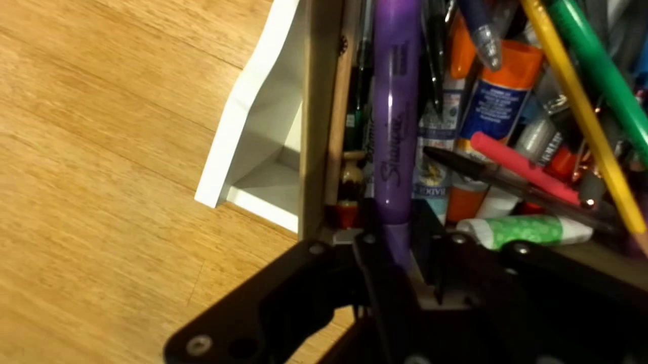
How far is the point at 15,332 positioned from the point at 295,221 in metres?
1.10

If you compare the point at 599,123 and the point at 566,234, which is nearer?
the point at 599,123

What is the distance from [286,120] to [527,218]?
0.710ft

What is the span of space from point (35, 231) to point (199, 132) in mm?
494

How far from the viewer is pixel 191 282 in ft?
2.75

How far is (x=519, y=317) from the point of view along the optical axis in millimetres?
82

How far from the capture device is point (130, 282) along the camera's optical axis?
864 millimetres

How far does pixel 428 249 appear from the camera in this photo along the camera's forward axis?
0.14 m

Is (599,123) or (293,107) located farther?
(293,107)

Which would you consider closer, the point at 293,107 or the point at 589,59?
the point at 589,59

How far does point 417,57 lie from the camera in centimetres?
14.5

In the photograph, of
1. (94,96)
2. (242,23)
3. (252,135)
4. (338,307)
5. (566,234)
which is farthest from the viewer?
(94,96)

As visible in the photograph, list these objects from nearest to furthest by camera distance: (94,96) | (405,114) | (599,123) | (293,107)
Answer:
(405,114), (599,123), (293,107), (94,96)

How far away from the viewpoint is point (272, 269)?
10.9 centimetres

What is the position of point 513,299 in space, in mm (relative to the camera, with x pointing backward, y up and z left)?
(-90, -28, -45)

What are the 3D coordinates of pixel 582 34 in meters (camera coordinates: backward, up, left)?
(-0.158, 0.064, -0.109)

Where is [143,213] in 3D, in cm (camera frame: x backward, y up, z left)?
(-81.6, -6.5, 40.1)

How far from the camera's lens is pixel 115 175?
31.68 inches

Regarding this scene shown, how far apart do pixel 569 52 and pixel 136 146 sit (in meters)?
0.80

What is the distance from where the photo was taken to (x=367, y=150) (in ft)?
0.62

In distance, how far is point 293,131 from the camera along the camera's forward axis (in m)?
0.38

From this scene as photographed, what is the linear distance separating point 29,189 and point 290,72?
866 mm

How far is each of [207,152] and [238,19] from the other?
0.26 m
